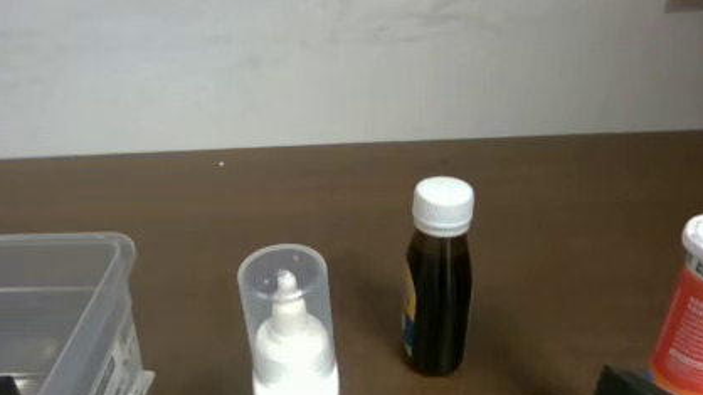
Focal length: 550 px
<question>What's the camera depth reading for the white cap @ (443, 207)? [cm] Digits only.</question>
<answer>28.0</answer>
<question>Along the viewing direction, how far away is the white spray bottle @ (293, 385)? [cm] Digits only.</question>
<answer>18.3</answer>
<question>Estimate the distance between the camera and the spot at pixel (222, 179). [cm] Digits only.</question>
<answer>55.8</answer>
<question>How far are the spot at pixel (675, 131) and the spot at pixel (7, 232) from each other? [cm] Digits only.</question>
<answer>70.0</answer>
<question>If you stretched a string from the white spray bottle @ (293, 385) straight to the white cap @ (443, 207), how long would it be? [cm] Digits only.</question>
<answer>13.1</answer>
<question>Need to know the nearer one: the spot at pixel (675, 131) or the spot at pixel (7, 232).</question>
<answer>spot at pixel (7, 232)</answer>
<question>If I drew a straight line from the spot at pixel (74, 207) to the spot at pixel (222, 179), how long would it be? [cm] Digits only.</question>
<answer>14.9</answer>
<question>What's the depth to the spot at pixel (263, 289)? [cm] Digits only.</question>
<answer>17.8</answer>
